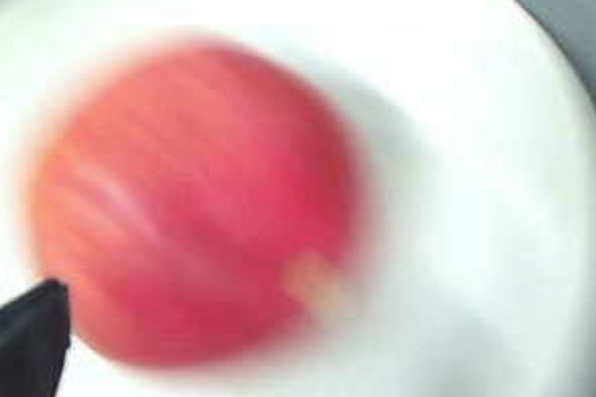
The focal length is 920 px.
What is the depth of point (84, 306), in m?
0.200
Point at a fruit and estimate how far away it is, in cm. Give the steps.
Location: (196, 196)
Edge pixels: (53, 275), (344, 130)
Size in pixels = √((344 − 53)² + (275 − 130)²) = 325 px
True size ≈ 7.4 cm
Depth = focal length × true size ÷ size in pixels = 920 × 7.4 ÷ 325 = 20.9 cm
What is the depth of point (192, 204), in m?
0.198
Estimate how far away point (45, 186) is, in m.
0.209
